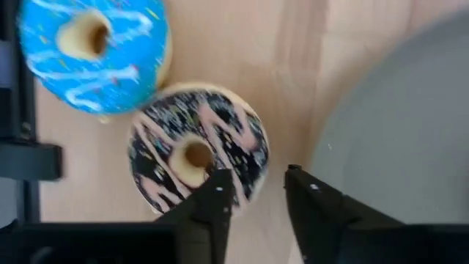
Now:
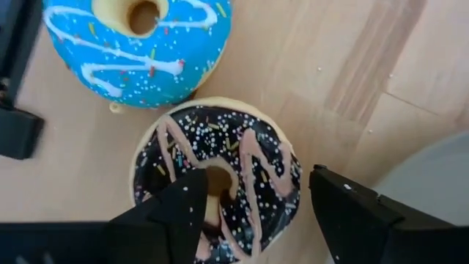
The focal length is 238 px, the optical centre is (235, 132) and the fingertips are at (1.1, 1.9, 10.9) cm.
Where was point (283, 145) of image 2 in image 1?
[236, 106]
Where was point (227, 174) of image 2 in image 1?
[205, 147]
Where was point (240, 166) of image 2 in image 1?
[206, 133]
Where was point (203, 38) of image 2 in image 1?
[146, 42]
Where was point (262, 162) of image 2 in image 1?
[222, 125]
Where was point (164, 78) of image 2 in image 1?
[128, 84]
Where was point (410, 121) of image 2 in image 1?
[358, 52]
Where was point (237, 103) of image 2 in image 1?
[189, 84]
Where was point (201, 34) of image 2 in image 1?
[143, 39]
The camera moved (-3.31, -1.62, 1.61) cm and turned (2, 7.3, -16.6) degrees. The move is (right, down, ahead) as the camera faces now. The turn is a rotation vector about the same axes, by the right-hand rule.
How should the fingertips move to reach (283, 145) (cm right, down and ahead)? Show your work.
In image 1: (236, 106)
Lens distortion: small
With the camera's turn undone = (236, 106) rotated by (-2, -7.3, 16.6) degrees = (212, 111)
Disparity in x = 212 − 283 = -71 px
Pixels from centre = 212 − 235 = -23 px
Depth = (focal length × move right − pixels from centre × move ahead) / disparity = (238 × (-3.31) − (-23) × 1.61) / (-71) = (-787.78 − (-37.03)) / (-71) = -750.75 / (-71) = 10.6 cm
Right of the camera = (x − centre x) × depth / focal length = (283 − 235) × 10.6 / 238 = 2.1 cm
Down from the camera = (y − centre y) × depth / focal length = (145 − 132) × 10.6 / 238 = 0.6 cm
From the fingertips = (right, down, depth) − fingertips = (2.1, 0.6, 10.6) − (1.1, 1.9, 10.9) = (1.0, -1.3, -0.3) cm
Between the fingers? maybe
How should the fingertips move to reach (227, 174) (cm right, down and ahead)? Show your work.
In image 1: (205, 147)
Lens distortion: small
With the camera's turn undone = (205, 147) rotated by (-2, -7.3, 16.6) degrees = (169, 142)
Disparity in x = 169 − 227 = -58 px
Pixels from centre = 169 − 235 = -66 px
Depth = (focal length × move right − pixels from centre × move ahead) / disparity = (238 × (-3.31) − (-66) × 1.61) / (-58) = (-787.78 − (-106.26)) / (-58) = -681.52 / (-58) = 11.8 cm
Right of the camera = (x − centre x) × depth / focal length = (227 − 235) × 11.8 / 238 = -0.4 cm
Down from the camera = (y − centre y) × depth / focal length = (174 − 132) × 11.8 / 238 = 2.1 cm
From the fingertips = (right, down, depth) − fingertips = (-0.4, 2.1, 11.8) − (1.1, 1.9, 10.9) = (-1.5, 0.2, 0.9) cm
Between the fingers? maybe
